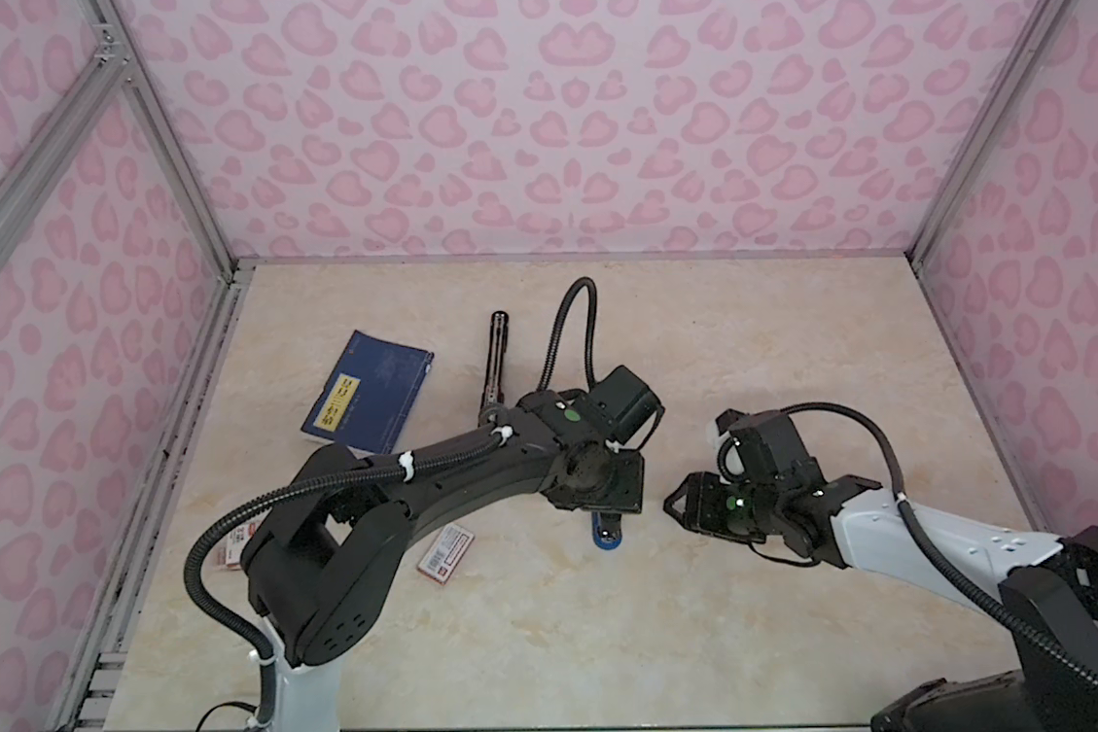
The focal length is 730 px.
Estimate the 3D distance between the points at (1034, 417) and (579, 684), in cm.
73.5
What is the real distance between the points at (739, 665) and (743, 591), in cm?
8.6
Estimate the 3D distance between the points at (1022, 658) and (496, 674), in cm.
53.1
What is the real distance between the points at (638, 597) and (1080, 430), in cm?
61.1
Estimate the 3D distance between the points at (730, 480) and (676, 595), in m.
0.17
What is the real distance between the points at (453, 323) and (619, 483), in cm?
44.6
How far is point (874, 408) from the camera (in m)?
1.05
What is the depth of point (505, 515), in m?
0.94
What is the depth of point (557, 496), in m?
0.81
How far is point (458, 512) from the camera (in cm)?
56.2
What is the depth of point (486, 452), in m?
0.57
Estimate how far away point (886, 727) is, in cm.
67.3
